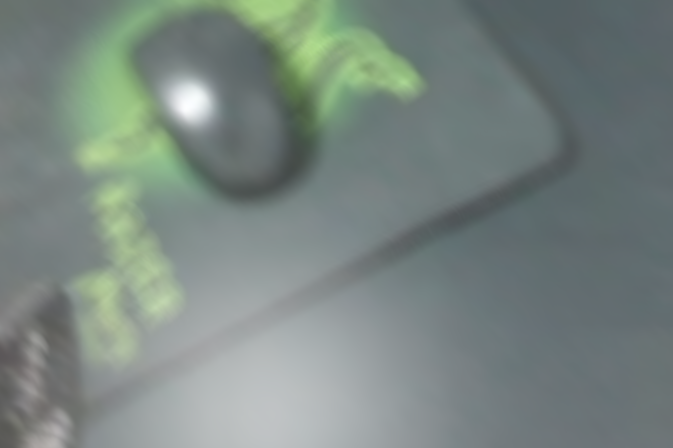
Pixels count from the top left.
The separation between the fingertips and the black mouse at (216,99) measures 0.332 m.
